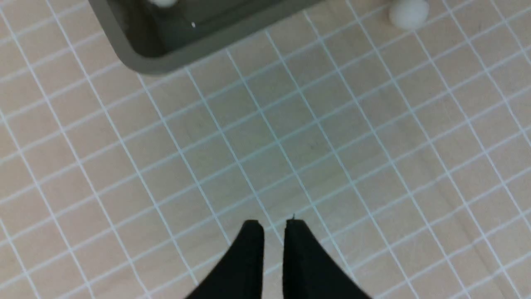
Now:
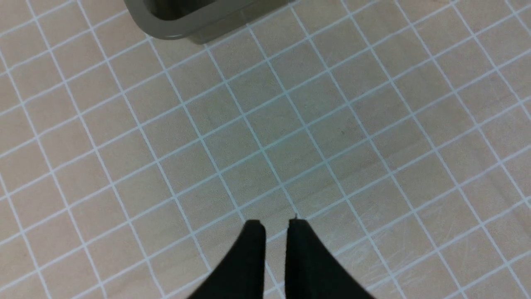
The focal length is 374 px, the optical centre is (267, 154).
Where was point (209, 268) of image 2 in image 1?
[189, 268]
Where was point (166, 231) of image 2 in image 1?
[149, 239]
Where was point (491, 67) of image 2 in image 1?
[445, 89]
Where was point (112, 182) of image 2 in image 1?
[95, 193]
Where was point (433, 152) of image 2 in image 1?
[389, 164]
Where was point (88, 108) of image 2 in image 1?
[70, 124]
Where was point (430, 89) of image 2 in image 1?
[389, 107]
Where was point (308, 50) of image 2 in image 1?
[280, 69]
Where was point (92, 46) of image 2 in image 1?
[72, 61]
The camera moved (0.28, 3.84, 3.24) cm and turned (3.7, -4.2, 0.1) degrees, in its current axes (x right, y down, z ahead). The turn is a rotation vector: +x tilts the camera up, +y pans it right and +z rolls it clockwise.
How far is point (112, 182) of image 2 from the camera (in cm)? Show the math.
Same point in image 1: (95, 193)
Lens distortion: small
With the camera's turn undone = (95, 193) rotated by (-3.7, 4.2, -0.1) degrees = (126, 216)
Disparity in y = 216 - 182 = 34 px
Pixels from centre = 216 - 154 = 62 px
Depth = (focal length * move down - pixels from centre * move ahead) / disparity = (374 * 3.84 - 62 * 3.24) / 34 = (1436.16 - 200.88) / 34 = 1235.28 / 34 = 36.3 cm
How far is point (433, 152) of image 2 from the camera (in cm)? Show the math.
Same point in image 1: (389, 164)
Lens distortion: small
With the camera's turn undone = (389, 164) rotated by (-3.7, 4.2, -0.1) degrees = (421, 189)
Disparity in y = 189 - 152 = 37 px
Pixels from centre = 189 - 154 = 35 px
Depth = (focal length * move down - pixels from centre * move ahead) / disparity = (374 * 3.84 - 35 * 3.24) / 37 = (1436.16 - 113.4) / 37 = 1322.76 / 37 = 35.8 cm
